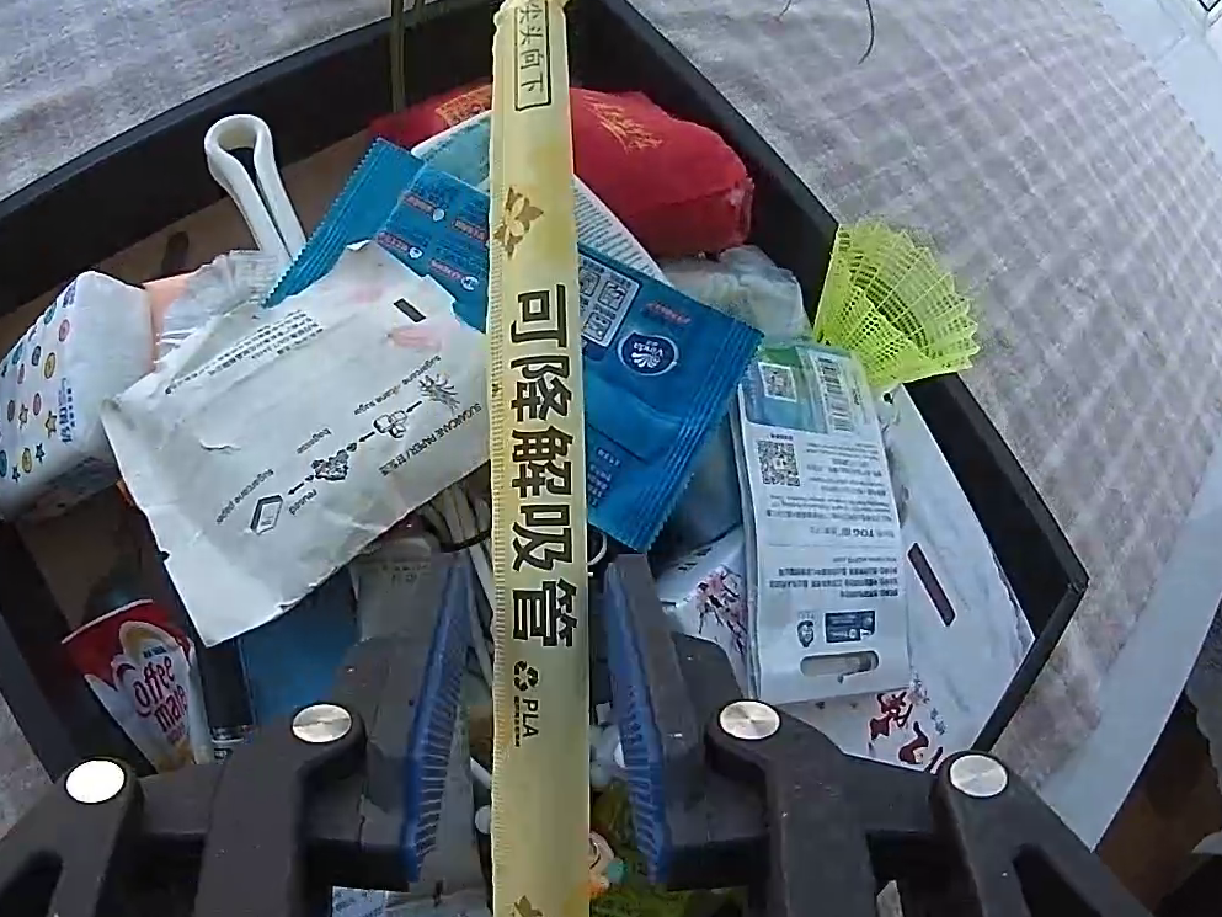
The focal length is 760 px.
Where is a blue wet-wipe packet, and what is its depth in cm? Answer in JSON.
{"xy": [649, 357], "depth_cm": 19.8}
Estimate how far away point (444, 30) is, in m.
0.282
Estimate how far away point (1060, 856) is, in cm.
4.7
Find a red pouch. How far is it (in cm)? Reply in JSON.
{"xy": [661, 154], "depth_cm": 23.9}
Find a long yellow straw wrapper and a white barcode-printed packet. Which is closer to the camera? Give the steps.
Long yellow straw wrapper: at (538, 431), depth ~ 11.6 cm
White barcode-printed packet: at (821, 505), depth ~ 19.6 cm
Depths: 11.6 < 19.6
Answer: long yellow straw wrapper
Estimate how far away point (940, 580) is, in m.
0.217
